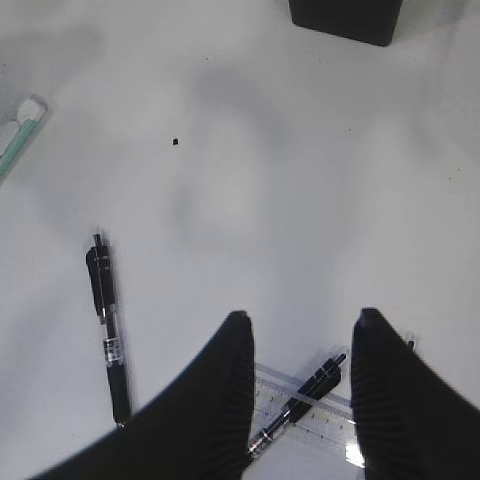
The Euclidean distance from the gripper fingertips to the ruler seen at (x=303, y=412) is 0.24 m.
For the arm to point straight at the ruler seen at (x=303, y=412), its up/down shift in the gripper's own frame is 0.18 m down.
